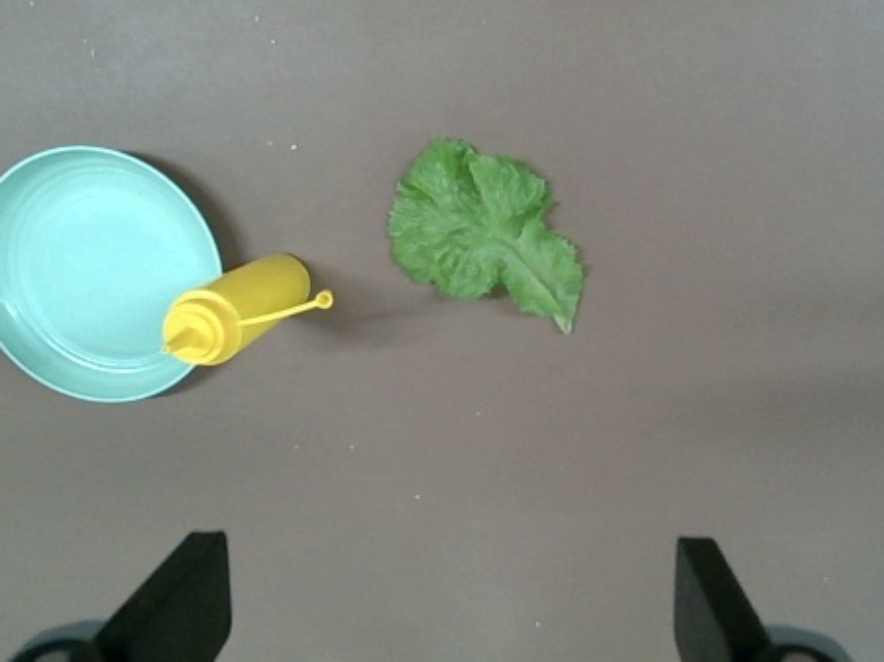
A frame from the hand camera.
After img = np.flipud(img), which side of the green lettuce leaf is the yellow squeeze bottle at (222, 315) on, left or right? left
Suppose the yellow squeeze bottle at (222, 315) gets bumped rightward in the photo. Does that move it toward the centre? yes
